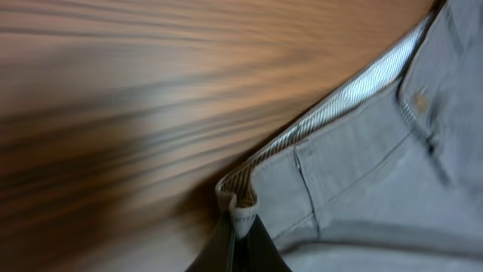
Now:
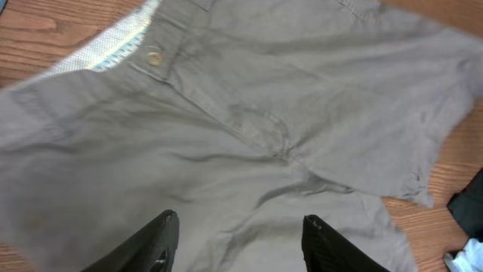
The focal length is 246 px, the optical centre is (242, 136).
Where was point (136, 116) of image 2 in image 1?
out of view
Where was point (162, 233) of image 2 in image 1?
on the gripper
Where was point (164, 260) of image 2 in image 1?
on the gripper
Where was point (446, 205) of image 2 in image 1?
out of view
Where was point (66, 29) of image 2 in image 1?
out of view
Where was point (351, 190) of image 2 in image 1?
out of view
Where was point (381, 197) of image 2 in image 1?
out of view
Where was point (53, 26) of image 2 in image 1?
out of view
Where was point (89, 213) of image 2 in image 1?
out of view
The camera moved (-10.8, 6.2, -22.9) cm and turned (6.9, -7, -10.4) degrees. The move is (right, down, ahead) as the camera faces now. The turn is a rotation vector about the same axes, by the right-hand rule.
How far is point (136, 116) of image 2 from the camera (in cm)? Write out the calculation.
Same point in image 1: out of view, so can't triangulate
Depth by eye ≈ 26.4 cm
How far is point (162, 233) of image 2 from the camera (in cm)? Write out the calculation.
Same point in image 1: it moves with the camera, so can't triangulate
Depth by eye ≈ 7.7 cm
